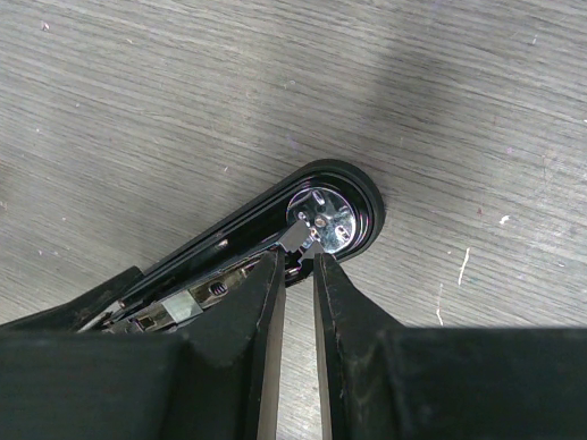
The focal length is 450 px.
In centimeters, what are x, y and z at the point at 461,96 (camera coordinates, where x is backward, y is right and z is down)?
(-14.7, 5.7, -4.2)

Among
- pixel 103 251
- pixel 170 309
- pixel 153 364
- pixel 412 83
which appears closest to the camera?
pixel 153 364

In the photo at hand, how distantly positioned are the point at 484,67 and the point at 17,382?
149mm

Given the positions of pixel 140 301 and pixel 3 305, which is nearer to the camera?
pixel 140 301

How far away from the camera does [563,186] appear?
14.7 centimetres

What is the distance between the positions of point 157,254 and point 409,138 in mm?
140

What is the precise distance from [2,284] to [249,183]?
0.206 meters

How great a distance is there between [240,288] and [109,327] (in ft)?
0.452

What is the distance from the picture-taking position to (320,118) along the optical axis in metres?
0.169

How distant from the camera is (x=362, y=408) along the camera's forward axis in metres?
0.051

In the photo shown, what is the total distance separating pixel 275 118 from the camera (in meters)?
0.176

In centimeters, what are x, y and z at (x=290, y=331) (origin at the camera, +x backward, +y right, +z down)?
(-22.0, -0.2, 5.4)

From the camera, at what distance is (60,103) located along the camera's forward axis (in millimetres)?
213

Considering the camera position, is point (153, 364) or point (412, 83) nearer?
point (153, 364)

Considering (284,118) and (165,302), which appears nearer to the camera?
(284,118)

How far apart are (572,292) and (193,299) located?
0.146 m

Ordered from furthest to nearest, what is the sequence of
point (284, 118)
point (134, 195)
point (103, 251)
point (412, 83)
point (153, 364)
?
1. point (103, 251)
2. point (134, 195)
3. point (284, 118)
4. point (412, 83)
5. point (153, 364)

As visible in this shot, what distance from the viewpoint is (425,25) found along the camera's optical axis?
142 mm

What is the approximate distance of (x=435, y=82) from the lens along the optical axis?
0.148 m

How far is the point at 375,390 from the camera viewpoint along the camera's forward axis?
4.3cm

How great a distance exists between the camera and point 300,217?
17.7 cm

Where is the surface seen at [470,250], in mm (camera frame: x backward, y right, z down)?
(-168, 68, 11)

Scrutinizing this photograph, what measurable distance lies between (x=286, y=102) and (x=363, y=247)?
0.210 ft
